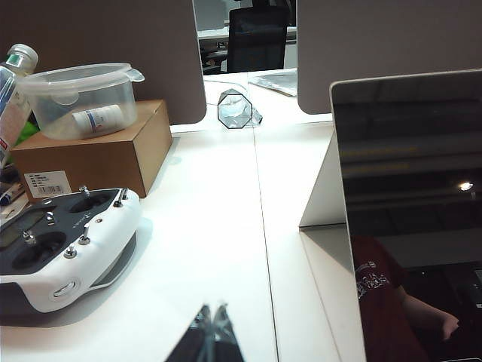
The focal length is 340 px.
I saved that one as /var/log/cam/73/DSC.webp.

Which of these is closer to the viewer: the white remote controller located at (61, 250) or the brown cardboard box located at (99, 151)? white remote controller
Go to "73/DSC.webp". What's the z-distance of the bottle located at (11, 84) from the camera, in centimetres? 50.6
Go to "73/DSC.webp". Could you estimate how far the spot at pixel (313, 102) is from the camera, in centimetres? 73.8
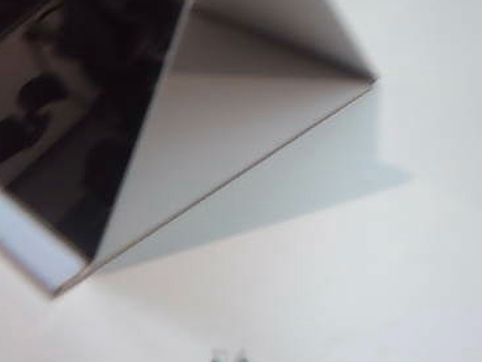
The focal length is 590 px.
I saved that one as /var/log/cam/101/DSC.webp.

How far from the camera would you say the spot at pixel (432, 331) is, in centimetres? 24.8
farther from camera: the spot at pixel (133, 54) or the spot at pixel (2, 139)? spot at pixel (2, 139)
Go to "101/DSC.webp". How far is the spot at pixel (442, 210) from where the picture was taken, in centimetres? 30.4
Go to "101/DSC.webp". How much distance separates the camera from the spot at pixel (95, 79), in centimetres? 31.2
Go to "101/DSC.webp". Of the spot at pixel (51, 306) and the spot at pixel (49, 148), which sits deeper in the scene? spot at pixel (49, 148)
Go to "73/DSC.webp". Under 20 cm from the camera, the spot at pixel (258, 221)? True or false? False
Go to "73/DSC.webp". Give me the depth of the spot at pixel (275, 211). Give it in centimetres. 45.4
